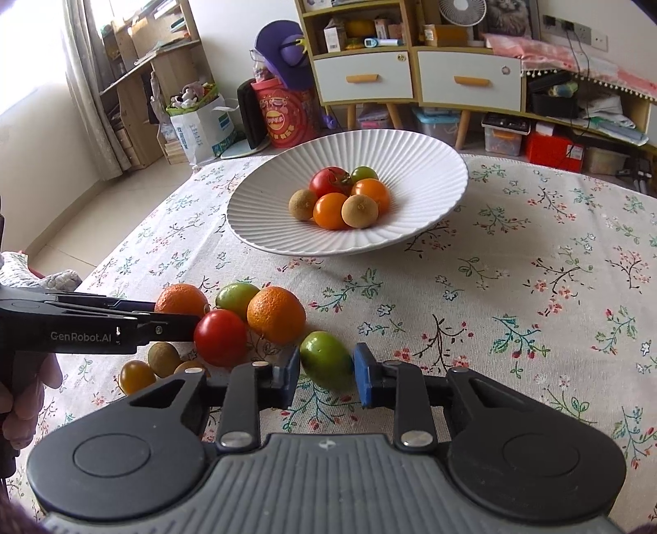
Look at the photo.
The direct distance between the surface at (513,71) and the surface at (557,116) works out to 21 cm.
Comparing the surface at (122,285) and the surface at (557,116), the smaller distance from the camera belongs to the surface at (122,285).
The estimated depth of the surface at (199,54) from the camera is 128 cm.
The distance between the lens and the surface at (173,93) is 129 cm.
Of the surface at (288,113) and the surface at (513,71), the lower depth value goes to the surface at (513,71).
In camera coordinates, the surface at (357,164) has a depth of 30 cm.
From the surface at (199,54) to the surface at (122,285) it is 171 cm.
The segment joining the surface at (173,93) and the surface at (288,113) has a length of 74 cm.
